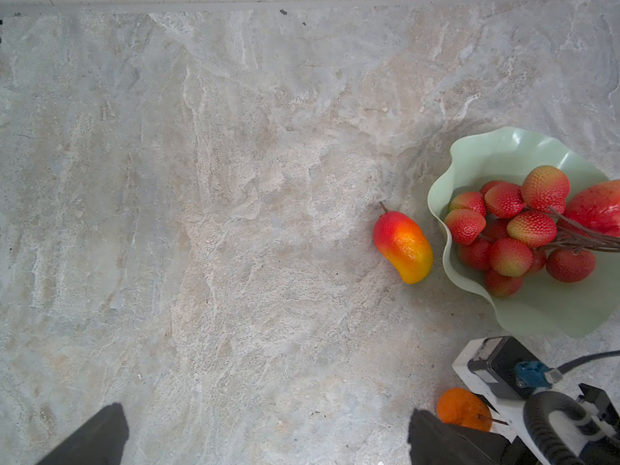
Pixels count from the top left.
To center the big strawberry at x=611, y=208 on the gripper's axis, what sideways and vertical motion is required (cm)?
The sideways and vertical offset from the gripper's axis to the big strawberry at x=611, y=208 is 37.0 centimetres right and 3.8 centimetres down.

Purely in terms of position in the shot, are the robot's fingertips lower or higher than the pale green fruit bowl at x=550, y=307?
In the shot, the robot's fingertips appear lower than the pale green fruit bowl at x=550, y=307.

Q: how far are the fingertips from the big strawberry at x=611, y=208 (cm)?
Close to 44.5 centimetres.

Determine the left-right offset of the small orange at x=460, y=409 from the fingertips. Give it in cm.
Roughly 19.7 centimetres right.

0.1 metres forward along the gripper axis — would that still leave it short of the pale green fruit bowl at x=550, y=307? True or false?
true

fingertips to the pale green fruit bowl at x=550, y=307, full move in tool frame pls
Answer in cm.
In the end effector's frame, the offset from the fingertips to the pale green fruit bowl at x=550, y=307 is 32.8 centimetres right, 14.7 centimetres down and 22.1 centimetres forward.

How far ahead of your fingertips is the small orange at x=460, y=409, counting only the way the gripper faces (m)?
The small orange at x=460, y=409 is 0.144 metres ahead.

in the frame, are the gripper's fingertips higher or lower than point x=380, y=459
The gripper's fingertips are higher in the frame.

